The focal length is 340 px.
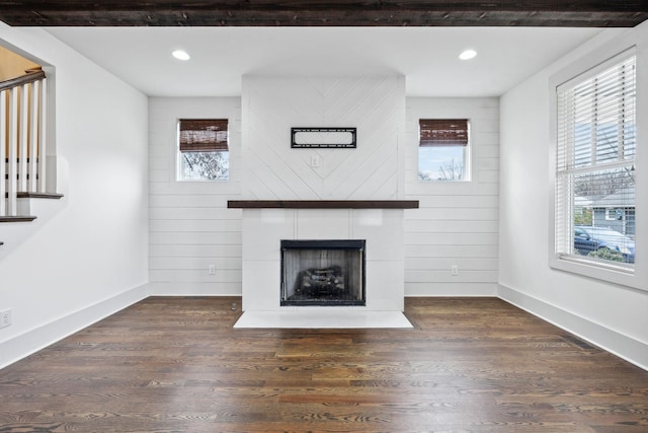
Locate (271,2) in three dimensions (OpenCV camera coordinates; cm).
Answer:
(-32, -132, 211)

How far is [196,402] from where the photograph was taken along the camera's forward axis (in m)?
1.87

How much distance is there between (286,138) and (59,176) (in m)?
1.97

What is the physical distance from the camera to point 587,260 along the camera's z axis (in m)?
2.88

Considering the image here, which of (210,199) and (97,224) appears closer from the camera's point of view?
(97,224)

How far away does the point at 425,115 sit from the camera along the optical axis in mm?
4199

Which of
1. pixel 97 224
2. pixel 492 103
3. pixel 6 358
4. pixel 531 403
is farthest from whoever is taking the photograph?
pixel 492 103

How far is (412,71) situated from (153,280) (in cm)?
383

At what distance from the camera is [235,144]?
13.8 ft

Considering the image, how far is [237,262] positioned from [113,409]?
2.45 metres

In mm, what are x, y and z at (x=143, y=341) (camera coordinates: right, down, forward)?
(-1455, 1003, 2736)

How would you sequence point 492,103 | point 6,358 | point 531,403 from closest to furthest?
point 531,403 → point 6,358 → point 492,103

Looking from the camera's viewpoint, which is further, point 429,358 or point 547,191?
point 547,191

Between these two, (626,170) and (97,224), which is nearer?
(626,170)

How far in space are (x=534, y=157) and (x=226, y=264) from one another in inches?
144

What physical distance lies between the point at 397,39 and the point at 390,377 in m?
2.52

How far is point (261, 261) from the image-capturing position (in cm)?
352

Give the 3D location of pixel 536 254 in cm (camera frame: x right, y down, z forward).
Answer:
(217, 38, 348)

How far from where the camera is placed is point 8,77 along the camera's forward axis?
3.00 metres

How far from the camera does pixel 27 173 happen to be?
2668 mm

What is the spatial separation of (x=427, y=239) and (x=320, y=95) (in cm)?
215

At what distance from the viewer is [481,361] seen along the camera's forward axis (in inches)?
93.6

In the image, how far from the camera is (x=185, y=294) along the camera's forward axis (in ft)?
13.8
